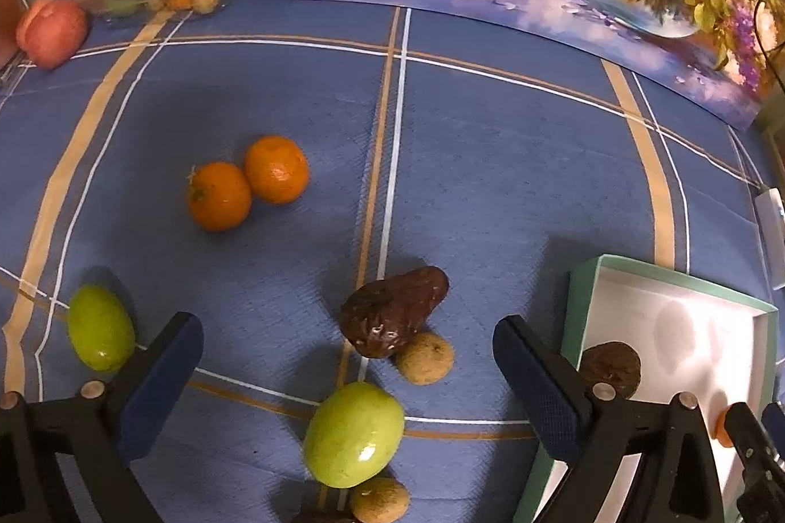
Estimate the dark brown fruit at (385, 311)'s real width, not how big it looks in the image. Measure in mm. 29 millimeters
So how far is the dark brown fruit at (385, 311) from the tray at (629, 298), in mm? 160 millimeters
